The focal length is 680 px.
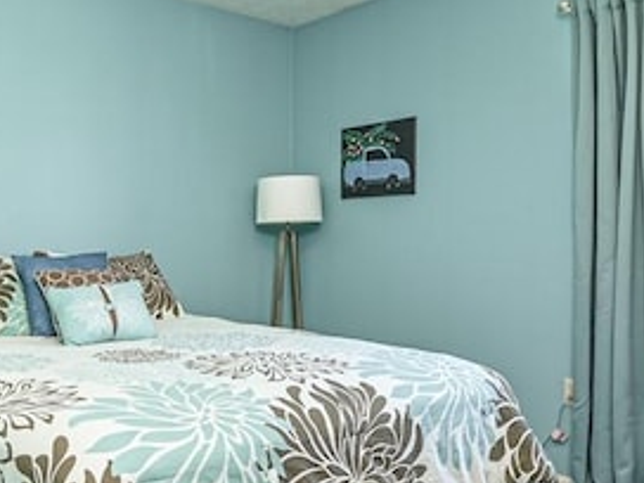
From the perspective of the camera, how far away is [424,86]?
12.3 feet

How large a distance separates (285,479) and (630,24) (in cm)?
241

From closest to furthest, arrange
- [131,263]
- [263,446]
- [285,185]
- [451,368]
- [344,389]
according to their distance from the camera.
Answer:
[263,446], [344,389], [451,368], [131,263], [285,185]

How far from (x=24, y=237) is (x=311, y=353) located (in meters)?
1.75

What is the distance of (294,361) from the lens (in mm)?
2033

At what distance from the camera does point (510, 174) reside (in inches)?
135

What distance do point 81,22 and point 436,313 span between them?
2370 millimetres

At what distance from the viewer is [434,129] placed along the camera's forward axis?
3.70 meters

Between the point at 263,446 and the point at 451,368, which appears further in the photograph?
the point at 451,368

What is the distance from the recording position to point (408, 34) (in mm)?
3851

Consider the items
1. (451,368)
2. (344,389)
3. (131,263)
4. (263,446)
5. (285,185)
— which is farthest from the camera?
(285,185)

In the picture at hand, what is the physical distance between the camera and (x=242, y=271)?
13.7 feet

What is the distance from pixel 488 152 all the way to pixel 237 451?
8.05 ft

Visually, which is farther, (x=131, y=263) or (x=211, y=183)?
(x=211, y=183)

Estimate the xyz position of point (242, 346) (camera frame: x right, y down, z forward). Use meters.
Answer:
(-0.28, 0.37, 2.33)

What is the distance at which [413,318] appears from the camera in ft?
12.4

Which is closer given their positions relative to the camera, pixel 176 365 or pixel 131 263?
pixel 176 365

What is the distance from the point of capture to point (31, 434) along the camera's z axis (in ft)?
4.35

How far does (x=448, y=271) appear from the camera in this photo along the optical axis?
3638mm

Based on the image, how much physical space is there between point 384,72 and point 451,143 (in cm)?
62

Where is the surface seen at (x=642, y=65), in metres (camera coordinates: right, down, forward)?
(1.23, -0.68, 2.97)

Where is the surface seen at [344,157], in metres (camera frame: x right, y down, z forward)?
(0.11, -0.49, 4.13)

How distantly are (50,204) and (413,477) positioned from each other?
2288 millimetres
